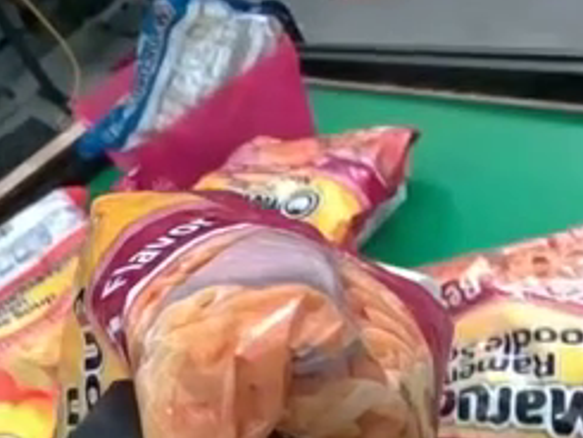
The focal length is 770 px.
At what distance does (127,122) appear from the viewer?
465mm

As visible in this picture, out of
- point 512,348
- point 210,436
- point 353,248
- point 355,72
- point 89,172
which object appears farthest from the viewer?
point 89,172

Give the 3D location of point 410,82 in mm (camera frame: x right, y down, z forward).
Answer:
(70, -85, 527)

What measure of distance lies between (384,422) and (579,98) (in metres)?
0.37

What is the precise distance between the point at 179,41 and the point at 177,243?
0.37 m

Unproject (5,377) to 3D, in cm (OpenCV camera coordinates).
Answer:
(-11.2, 6.2, 28.8)

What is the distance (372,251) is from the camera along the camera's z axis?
15.81 inches

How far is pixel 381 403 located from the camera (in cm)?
9.5

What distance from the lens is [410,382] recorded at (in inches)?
3.98

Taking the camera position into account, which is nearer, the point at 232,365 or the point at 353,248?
the point at 232,365

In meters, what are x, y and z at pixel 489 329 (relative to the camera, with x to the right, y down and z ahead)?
(0.062, 0.037, 0.271)

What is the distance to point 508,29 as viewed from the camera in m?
2.49

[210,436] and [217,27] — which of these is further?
[217,27]

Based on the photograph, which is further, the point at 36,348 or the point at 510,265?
the point at 36,348

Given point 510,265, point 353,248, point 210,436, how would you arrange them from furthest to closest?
point 353,248
point 510,265
point 210,436

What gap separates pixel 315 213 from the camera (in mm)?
377

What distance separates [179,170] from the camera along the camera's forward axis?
489mm

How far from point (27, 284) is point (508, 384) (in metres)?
0.34

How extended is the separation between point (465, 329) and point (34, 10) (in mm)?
4197

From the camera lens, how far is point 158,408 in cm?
7.8

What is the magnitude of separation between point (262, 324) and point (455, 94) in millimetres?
428

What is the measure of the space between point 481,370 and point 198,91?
27.4 cm

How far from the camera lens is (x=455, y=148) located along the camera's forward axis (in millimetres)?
448
